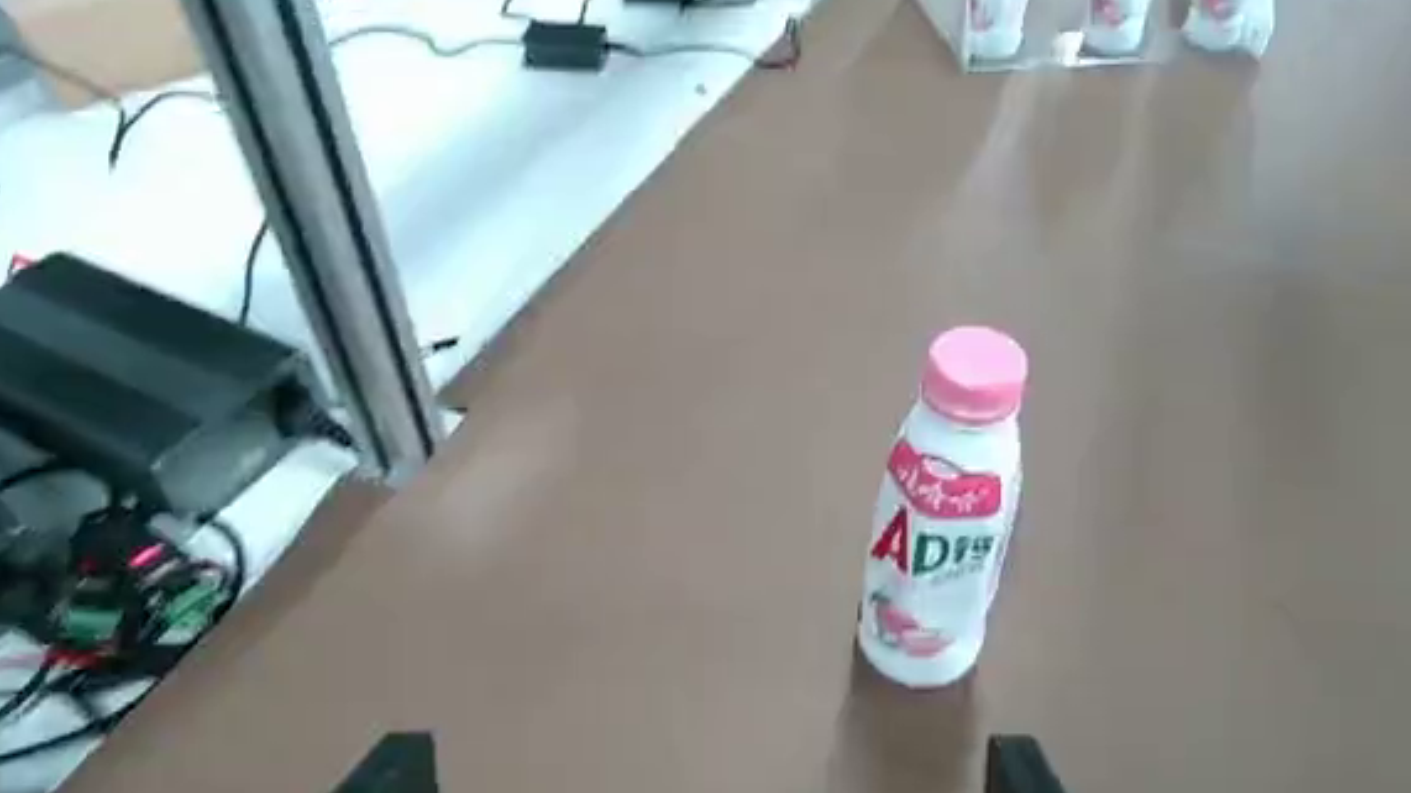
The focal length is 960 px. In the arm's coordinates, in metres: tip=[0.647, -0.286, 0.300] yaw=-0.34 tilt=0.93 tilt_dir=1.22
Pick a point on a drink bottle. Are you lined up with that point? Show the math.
Drink bottle: at (935, 564)
Spot straight below the gripper: below the image
Error right in the image ≈ 0.080 m
Error up in the image ≈ 0.192 m
Image right, in the arm's axes = (cos(yaw), sin(yaw)) = (cos(-0.34), sin(-0.34)) = (0.943, -0.333)
Image up, in the arm's axes = (-sin(yaw), cos(yaw)) = (0.333, 0.943)
Move = error right * image right + error up * image up = 0.080 * (0.943, -0.333) + 0.192 * (0.333, 0.943) = (0.139, 0.154) m
Target = tip + move = (0.647, -0.286) + (0.139, 0.154) = (0.786, -0.132) m
Length of the move = sqrt(0.139^2 + 0.154^2) = 0.207 m
Lined up (within 0.02 m)? 0.207 >= 0.02, so no
